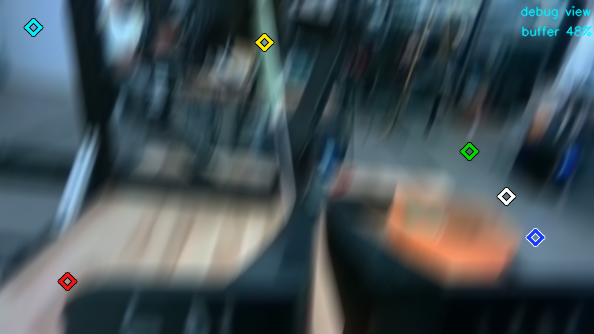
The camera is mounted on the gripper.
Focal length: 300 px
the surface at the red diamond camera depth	0.38 m
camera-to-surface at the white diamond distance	2.72 m
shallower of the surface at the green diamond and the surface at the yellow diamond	the surface at the yellow diamond
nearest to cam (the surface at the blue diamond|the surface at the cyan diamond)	the surface at the blue diamond
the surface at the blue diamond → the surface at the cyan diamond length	5.77 m
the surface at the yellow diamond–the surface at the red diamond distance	0.39 m
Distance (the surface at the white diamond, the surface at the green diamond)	1.15 m
